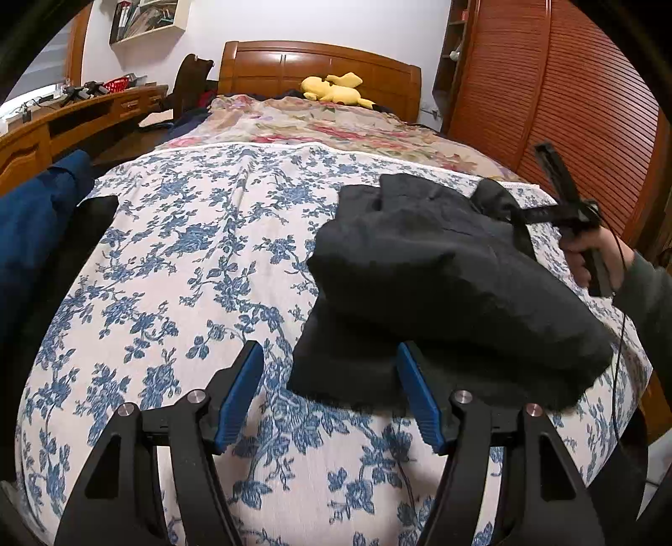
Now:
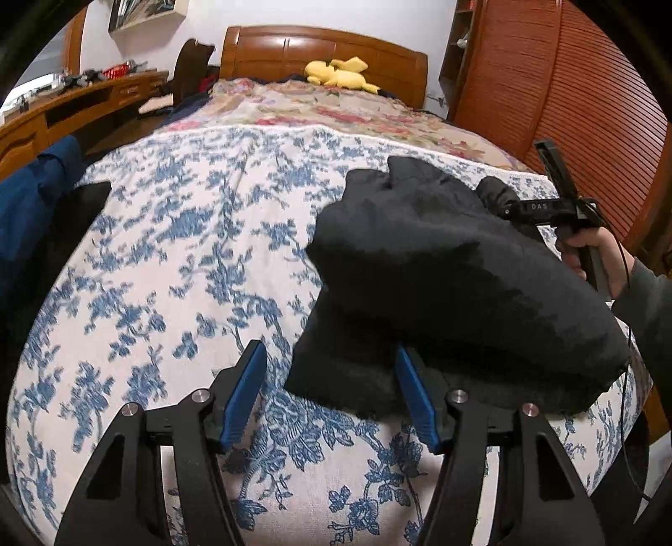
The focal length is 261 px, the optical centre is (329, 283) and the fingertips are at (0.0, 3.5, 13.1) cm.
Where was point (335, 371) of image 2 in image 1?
[334, 368]
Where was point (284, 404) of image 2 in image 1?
[287, 397]
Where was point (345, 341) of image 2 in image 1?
[340, 341]
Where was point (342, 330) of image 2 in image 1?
[341, 332]
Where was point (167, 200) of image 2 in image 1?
[173, 216]
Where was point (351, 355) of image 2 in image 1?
[350, 354]
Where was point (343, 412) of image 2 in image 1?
[340, 404]
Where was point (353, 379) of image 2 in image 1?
[351, 375]
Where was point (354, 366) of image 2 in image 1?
[352, 363]
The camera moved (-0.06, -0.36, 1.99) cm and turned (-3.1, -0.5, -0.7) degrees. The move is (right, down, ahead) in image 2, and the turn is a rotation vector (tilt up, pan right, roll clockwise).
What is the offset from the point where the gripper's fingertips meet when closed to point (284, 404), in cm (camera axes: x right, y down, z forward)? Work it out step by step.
Match in image 1: (287, 397)
Lens distortion: small
With the camera's turn undone = (287, 397) rotated by (3.1, 0.5, 0.7) degrees = (289, 380)
Parallax in y = 380 − 404 = -24 px
Pixels from centre = 380 − 283 = 97 px
Depth = (focal length × move down − pixels from centre × move ahead) ÷ parallax = (261 × (-0.36) − 97 × 1.99) ÷ (-24) = (-93.96 − 193.03) ÷ (-24) = -286.99 ÷ (-24) = 12.0 cm
Right of the camera ≈ -2.3 cm
Down from the camera ≈ 6.1 cm
Offset = (right, down, depth) − fingertips = (-2.3, 6.1, 12.0) − (0.0, 3.5, 13.1) = (-2.3, 2.6, -1.1) cm
Between the fingers? no
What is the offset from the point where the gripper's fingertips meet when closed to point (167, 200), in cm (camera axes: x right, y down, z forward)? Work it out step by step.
Match in image 1: (173, 216)
Lens distortion: too large to triangulate
Depth by eye ≈ 24.9 cm
Right of the camera ≈ -18.8 cm
Down from the camera ≈ -9.6 cm
Offset = (right, down, depth) − fingertips = (-18.8, -9.6, 24.9) − (0.0, 3.5, 13.1) = (-18.8, -13.1, 11.8) cm
Between the fingers? no
